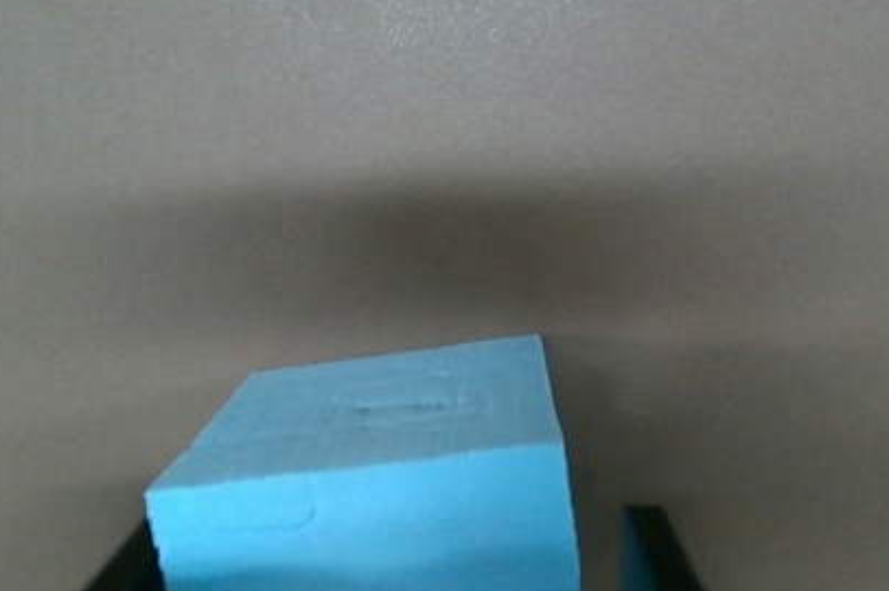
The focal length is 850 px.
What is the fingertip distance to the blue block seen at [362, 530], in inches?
2.2in.
